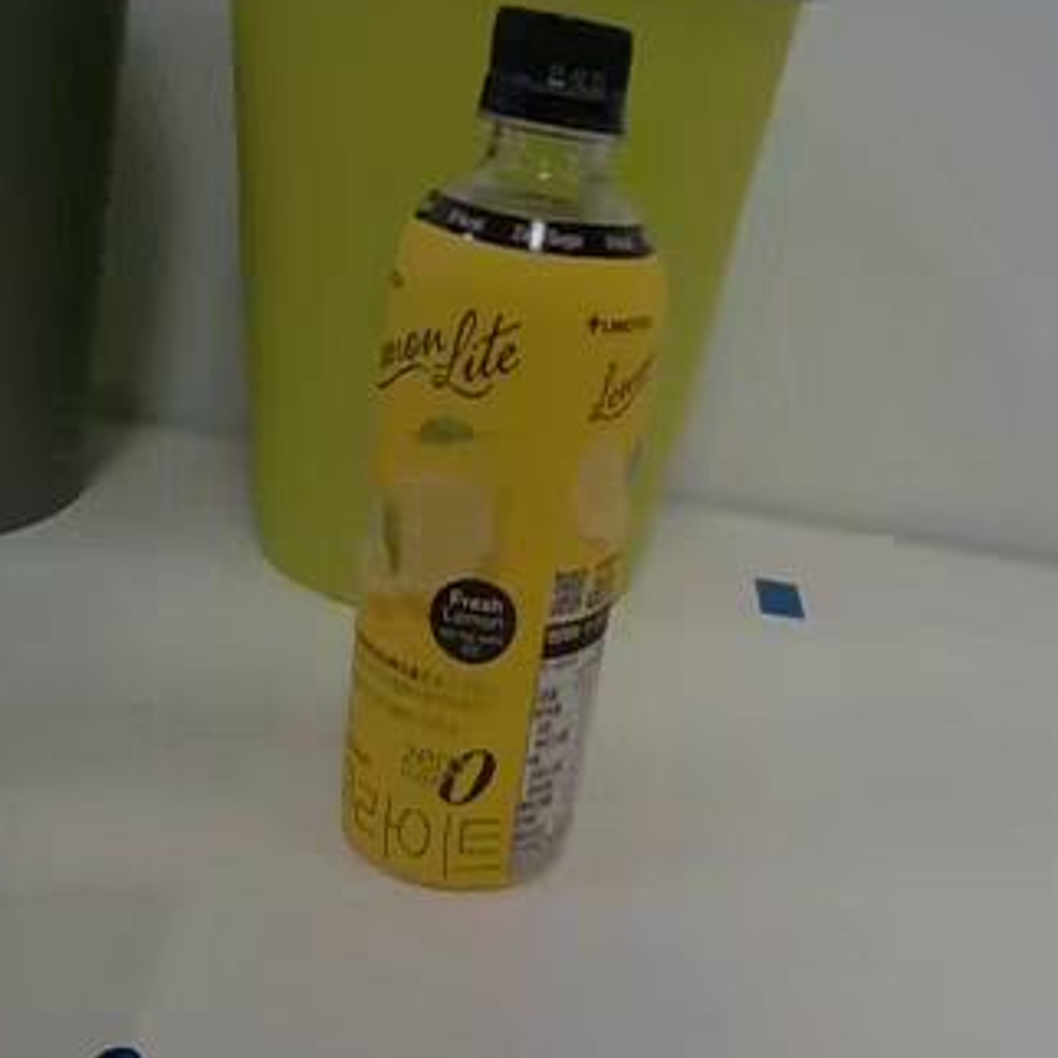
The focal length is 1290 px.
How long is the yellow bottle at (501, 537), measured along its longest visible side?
approximately 20.5 centimetres
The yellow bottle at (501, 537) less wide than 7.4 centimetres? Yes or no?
yes
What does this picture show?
A yellow drink bottle with a black cap stands on a white surface in front of a lime-green container, with a small blue square lying to the right.
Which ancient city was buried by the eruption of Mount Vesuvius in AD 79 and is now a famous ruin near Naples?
Pompeii
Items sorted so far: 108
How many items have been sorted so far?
So far, 108 items have been sorted.
